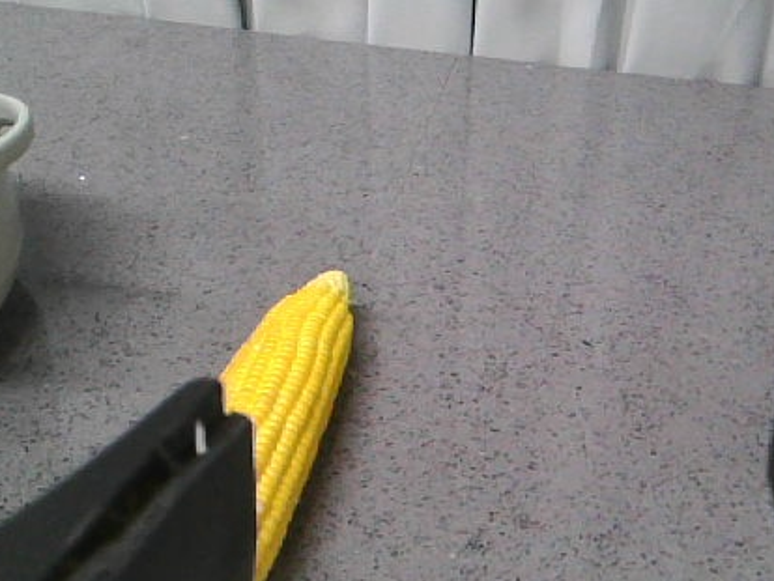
Sideways adjustment for the yellow corn at pixel (281, 380) (centimeters)? Answer: Left 8.7 centimetres.
Suppose you drive the end effector forward by 50 centimetres. Would you still come up short of the yellow corn at pixel (281, 380)? Answer yes or no. Answer: No.
